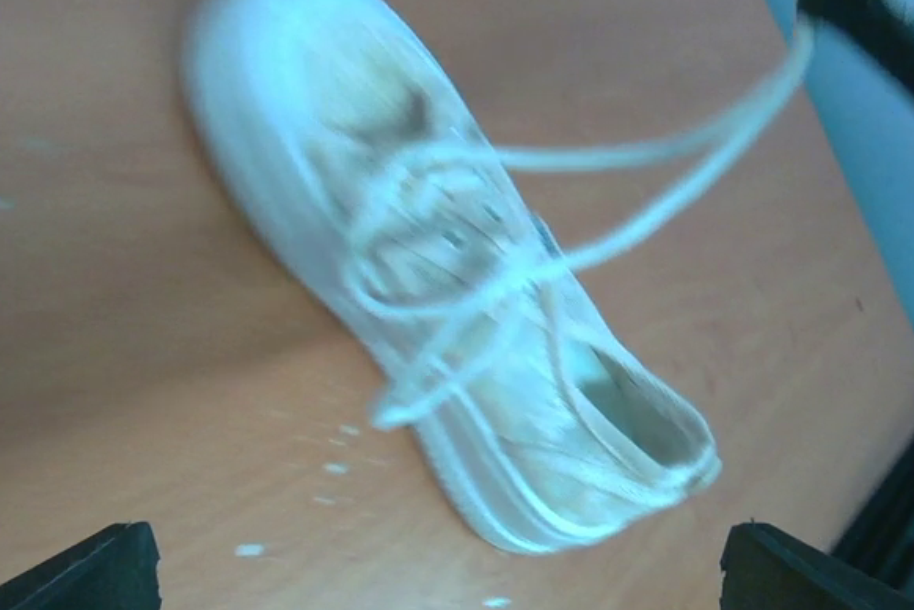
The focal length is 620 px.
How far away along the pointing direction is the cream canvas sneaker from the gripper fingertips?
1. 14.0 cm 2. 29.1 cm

1

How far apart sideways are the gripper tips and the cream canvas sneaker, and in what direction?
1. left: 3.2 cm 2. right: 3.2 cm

1

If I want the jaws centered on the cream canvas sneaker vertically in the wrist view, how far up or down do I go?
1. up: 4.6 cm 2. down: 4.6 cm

1

